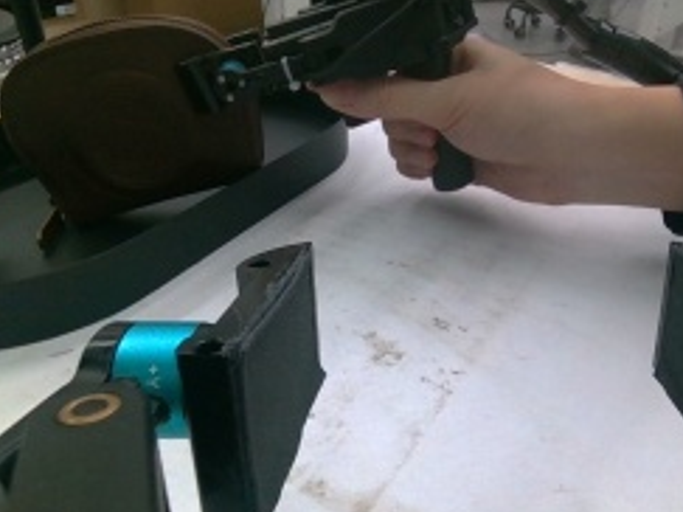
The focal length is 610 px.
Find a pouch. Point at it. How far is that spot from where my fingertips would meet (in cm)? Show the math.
Where the fingertips would meet: at (491, 314), depth ≈ 11.2 cm
Pouch: at (122, 125), depth ≈ 27.8 cm
Forward = object depth - fingertip depth = 27.8 - 11.2 = 16.6 cm
Right of the fingertips ≈ -15.4 cm
Down from the fingertips ≈ -7.7 cm
Straight-line distance = √(forward² + right² + down²) = √(16.6² + (-15.4)² + (-7.7)²) = 23.9 cm
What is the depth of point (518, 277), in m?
0.30
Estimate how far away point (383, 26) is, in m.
0.27
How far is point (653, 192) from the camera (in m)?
0.30
